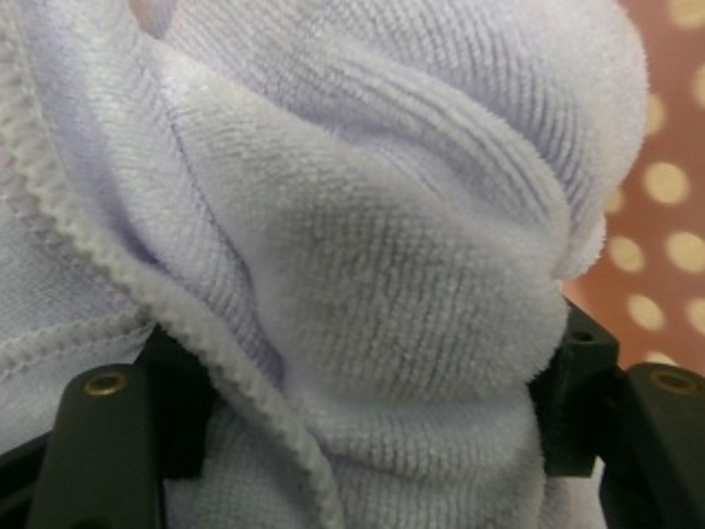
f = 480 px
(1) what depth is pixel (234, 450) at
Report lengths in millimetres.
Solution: Pixel (234, 450) sits about 75 mm away.
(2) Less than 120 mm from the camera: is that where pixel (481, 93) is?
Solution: yep
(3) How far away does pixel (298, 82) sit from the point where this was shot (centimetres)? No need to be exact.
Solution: Maybe 7 cm.
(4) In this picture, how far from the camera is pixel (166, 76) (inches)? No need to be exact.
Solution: 3 in from the camera.
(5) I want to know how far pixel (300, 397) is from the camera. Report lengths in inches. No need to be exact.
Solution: About 3 in.
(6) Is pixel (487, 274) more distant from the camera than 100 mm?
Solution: nope
